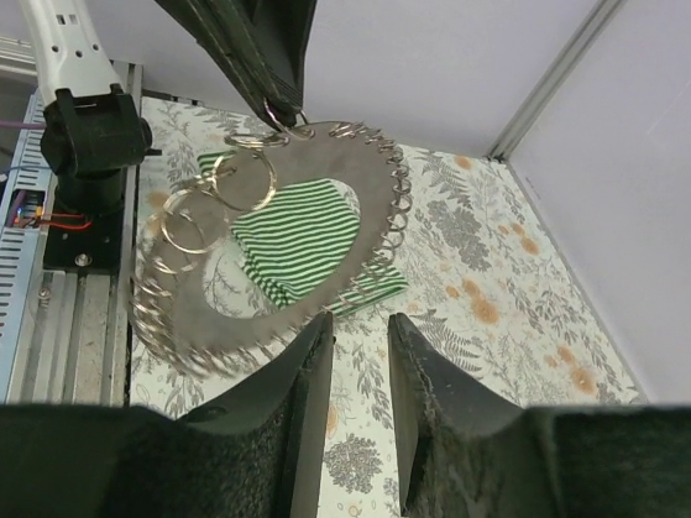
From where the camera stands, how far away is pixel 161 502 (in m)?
0.033

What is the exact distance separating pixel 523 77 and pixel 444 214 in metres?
0.350

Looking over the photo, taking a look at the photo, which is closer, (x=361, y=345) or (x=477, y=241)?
(x=361, y=345)

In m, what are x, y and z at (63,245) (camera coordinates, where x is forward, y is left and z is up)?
(0.515, 0.295, 0.014)

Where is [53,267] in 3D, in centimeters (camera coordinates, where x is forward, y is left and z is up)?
(49.7, 29.5, -0.9)

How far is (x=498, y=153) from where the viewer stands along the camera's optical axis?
1.055 meters

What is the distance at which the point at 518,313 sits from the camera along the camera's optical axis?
72.6 cm

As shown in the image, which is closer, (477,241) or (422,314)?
(422,314)

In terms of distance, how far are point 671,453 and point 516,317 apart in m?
0.729

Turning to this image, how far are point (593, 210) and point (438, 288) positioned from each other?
369mm

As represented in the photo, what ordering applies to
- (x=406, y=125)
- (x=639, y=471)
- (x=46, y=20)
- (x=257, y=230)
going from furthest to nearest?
1. (x=406, y=125)
2. (x=257, y=230)
3. (x=46, y=20)
4. (x=639, y=471)

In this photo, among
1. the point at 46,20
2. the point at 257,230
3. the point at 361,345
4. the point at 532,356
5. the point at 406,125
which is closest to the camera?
the point at 46,20

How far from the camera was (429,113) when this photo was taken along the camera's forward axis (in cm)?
95.2

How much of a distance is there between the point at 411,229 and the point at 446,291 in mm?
119

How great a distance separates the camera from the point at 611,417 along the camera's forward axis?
33 millimetres

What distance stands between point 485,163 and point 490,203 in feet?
0.413

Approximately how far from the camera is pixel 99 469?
0.105 ft

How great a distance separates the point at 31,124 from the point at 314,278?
39.3cm

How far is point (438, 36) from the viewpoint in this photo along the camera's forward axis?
32.43 inches

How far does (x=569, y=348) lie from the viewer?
717mm

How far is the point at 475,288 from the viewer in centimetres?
72.3

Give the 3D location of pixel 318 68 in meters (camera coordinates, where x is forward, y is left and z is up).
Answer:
(0.827, 0.046, 0.325)

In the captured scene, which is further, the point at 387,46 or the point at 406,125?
the point at 406,125
